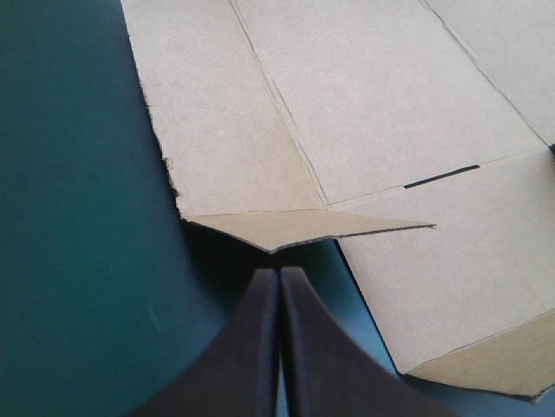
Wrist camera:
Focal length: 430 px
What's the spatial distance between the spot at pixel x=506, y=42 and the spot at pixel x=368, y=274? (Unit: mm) about 269 mm
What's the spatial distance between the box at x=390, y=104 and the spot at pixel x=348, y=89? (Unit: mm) about 35 mm
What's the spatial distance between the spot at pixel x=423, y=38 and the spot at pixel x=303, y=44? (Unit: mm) about 109 mm
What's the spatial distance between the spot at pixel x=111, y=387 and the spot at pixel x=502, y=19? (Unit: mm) about 437 mm
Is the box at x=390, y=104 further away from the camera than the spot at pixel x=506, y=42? no
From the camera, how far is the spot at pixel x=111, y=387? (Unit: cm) about 21.9 cm
